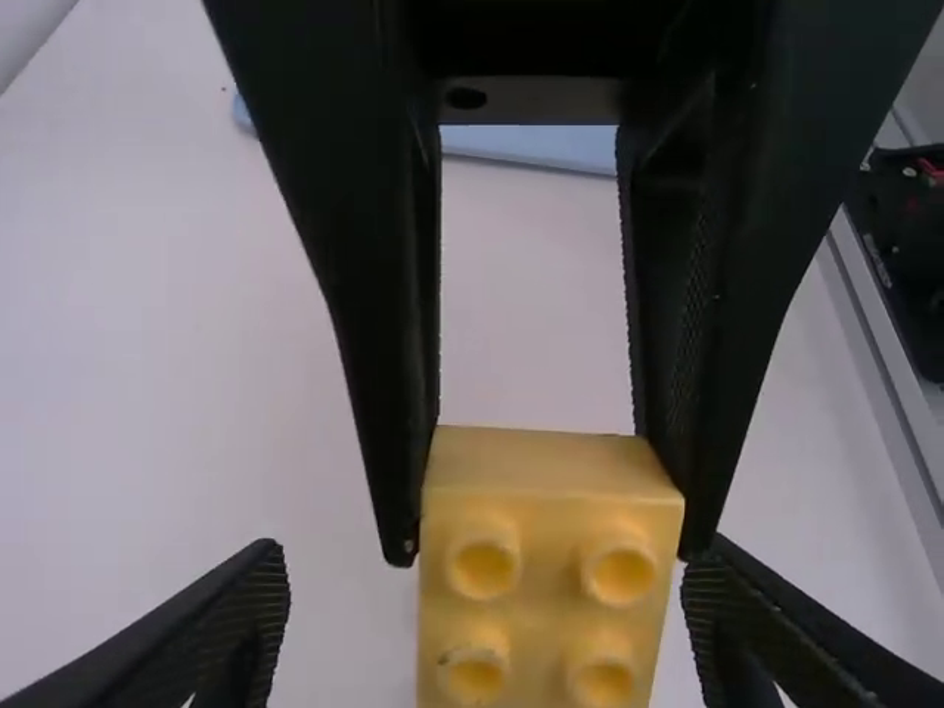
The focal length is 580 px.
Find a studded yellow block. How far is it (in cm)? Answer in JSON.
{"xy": [549, 487], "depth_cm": 7.0}
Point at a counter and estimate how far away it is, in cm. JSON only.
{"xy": [192, 356], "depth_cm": 35.3}
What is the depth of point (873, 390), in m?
0.405
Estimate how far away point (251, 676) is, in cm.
8.1
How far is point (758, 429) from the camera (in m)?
0.377
